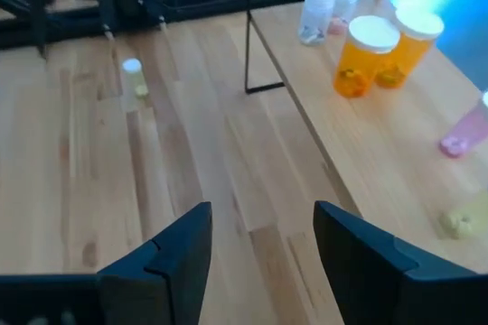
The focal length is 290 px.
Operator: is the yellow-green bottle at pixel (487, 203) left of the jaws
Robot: No
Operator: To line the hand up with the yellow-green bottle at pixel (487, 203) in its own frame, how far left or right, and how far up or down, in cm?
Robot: Right: 15.2 cm and down: 3.5 cm
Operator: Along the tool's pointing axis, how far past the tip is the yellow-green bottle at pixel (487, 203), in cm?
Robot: 7.4 cm
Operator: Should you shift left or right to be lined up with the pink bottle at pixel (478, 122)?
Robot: Right
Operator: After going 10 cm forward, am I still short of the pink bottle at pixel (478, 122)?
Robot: Yes
